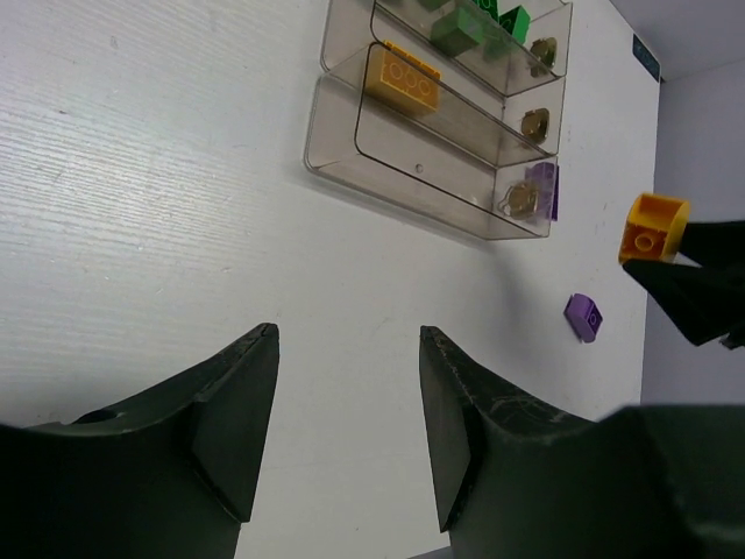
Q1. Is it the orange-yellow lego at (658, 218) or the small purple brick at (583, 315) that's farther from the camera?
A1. small purple brick

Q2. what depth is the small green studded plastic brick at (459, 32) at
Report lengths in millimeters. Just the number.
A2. 396

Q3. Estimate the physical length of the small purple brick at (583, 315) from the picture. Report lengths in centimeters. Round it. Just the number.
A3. 6

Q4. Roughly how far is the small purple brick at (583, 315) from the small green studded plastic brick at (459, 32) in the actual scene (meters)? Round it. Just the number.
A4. 0.35

